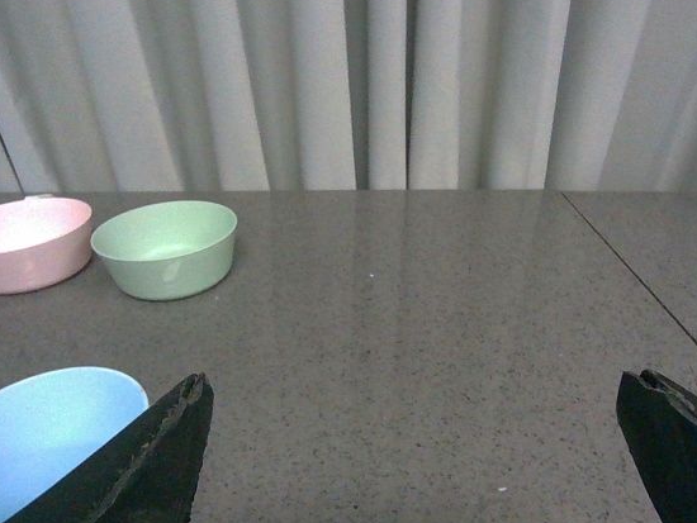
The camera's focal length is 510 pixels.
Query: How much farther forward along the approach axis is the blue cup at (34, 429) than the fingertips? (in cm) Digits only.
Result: 7.4
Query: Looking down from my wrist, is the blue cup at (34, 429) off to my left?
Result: Yes
